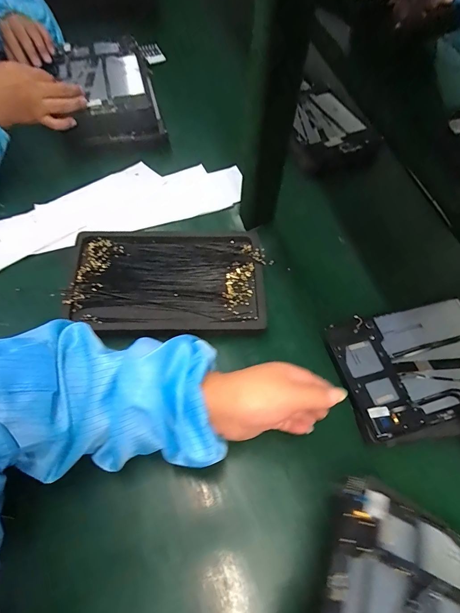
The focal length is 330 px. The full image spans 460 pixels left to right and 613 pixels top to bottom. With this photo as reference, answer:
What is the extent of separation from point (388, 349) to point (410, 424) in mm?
95

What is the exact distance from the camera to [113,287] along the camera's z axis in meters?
0.437

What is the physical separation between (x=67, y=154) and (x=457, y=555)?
70.6 centimetres

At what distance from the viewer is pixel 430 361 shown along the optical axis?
1.295ft

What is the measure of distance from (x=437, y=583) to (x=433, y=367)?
0.234 m

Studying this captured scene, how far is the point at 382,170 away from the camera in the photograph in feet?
2.085

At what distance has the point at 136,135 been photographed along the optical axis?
607 millimetres

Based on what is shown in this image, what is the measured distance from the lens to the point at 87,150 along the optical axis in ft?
1.922

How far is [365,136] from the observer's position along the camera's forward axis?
0.636 metres

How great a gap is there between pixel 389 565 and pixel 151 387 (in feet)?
0.785

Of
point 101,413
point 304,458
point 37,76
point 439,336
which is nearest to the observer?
point 101,413

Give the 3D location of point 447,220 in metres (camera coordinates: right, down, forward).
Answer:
(0.408, -0.145, 0.647)

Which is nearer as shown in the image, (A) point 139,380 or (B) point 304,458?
(A) point 139,380

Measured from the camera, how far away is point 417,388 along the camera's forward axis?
1.223ft

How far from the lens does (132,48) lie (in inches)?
28.23

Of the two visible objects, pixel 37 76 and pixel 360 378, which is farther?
pixel 37 76

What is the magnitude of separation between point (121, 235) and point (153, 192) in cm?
15.9

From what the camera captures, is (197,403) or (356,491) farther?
(356,491)

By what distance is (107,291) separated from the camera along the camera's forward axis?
43.3cm

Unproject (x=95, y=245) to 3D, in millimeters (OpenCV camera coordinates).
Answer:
(-182, -72, 470)

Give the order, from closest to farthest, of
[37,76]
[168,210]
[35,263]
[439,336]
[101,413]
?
[101,413] < [439,336] < [35,263] < [37,76] < [168,210]

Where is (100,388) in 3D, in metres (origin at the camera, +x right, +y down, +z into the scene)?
(-0.098, 0.066, 0.242)

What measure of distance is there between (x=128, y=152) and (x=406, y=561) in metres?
0.663
